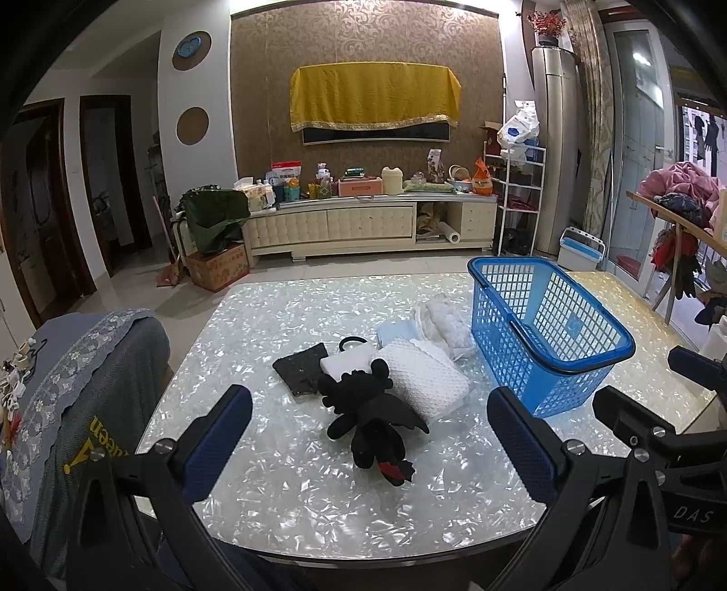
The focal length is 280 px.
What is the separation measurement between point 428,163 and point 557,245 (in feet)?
3.80

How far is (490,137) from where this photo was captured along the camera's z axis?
1.60 meters

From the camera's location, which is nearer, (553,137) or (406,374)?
(406,374)

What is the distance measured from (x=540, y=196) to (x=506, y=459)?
1905 millimetres

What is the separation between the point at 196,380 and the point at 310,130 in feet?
5.76

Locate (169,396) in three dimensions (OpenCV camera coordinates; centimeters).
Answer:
(-32.2, 15.0, 35.2)

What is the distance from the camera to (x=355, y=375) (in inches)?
13.41

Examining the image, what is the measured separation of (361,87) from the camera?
1429 millimetres

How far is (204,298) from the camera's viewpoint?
145.6 centimetres

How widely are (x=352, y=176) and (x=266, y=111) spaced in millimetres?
846

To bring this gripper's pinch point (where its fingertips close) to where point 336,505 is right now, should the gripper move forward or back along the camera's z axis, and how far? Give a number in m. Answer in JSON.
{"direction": "forward", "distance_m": 0.107}

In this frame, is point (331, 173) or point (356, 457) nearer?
point (356, 457)

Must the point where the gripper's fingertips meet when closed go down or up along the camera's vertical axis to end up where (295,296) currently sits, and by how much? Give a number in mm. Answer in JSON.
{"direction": "up", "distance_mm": 53}

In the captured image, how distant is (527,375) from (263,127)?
2.08 m

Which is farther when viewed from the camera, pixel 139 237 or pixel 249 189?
pixel 139 237

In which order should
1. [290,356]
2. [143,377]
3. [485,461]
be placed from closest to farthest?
[485,461]
[290,356]
[143,377]

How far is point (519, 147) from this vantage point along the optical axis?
1.39 metres

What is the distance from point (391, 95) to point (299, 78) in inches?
24.73

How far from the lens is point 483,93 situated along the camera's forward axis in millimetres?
1457

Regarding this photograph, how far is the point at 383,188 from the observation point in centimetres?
158.2

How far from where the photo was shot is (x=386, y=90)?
1449 millimetres

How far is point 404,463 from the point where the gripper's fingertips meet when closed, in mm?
170

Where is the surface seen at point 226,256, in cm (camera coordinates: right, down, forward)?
(-84.1, -28.9, 150.4)

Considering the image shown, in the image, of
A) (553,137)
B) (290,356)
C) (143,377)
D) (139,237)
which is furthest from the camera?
(139,237)

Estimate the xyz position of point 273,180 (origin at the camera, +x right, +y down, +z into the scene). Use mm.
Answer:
(-588, -776, 1559)

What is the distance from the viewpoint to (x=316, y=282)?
25.67 inches

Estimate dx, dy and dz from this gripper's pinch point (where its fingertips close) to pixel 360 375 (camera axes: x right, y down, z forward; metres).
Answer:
(-0.008, 0.054, 0.210)
